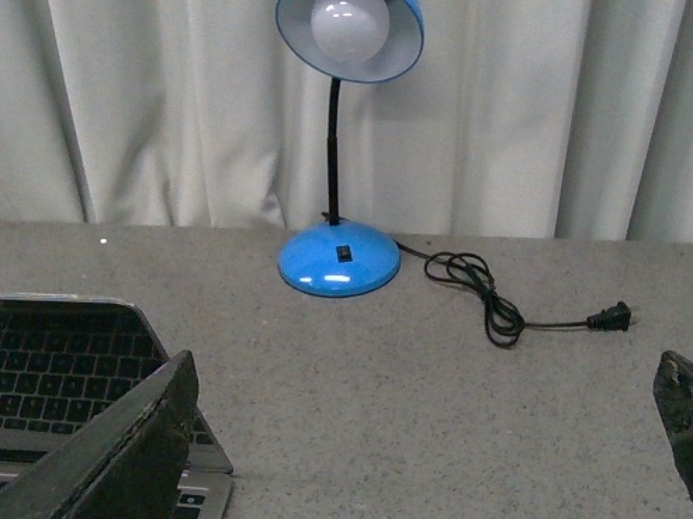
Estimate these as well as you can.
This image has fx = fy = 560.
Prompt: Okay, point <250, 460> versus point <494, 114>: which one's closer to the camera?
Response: point <250, 460>

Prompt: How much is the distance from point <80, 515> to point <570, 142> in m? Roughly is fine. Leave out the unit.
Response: 0.67

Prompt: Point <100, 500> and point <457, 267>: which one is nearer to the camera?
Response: point <100, 500>

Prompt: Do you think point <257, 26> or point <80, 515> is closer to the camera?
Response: point <80, 515>

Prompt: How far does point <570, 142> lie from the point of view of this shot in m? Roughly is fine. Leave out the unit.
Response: 0.65

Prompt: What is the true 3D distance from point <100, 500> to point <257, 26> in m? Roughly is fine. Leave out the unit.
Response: 0.59

